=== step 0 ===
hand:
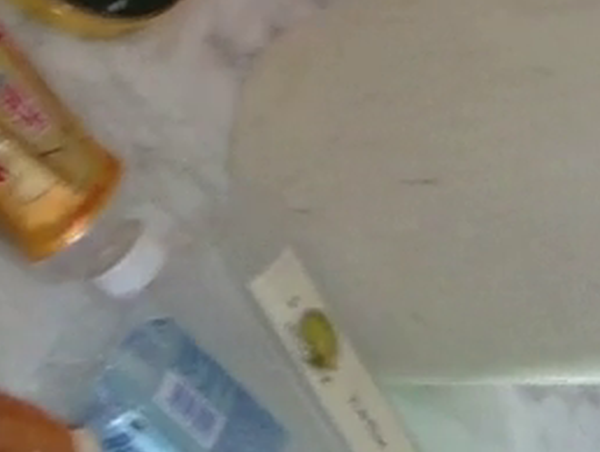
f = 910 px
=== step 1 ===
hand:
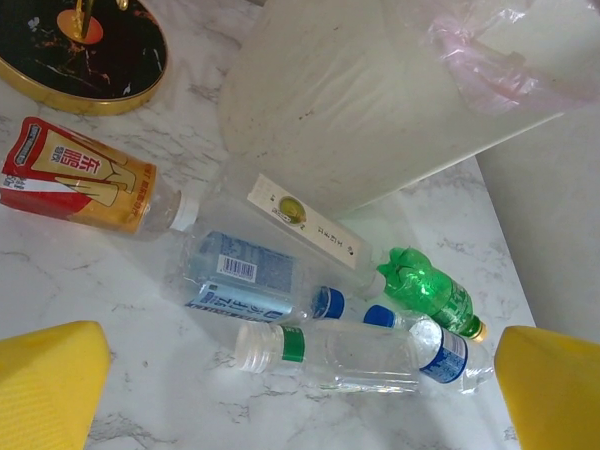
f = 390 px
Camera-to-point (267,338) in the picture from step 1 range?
12.4 inches
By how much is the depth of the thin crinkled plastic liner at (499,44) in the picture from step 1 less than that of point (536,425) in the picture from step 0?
16.9 inches
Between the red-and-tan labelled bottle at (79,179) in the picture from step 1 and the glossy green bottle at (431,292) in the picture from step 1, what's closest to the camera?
The red-and-tan labelled bottle
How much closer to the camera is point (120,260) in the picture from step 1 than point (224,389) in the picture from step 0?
2.6 inches
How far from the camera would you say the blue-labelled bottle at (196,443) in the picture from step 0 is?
14.2 inches
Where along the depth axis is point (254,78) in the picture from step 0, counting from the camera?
19.5 inches
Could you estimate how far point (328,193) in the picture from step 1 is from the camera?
15.0 inches
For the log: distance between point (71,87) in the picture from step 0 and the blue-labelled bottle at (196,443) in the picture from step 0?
6.8 inches
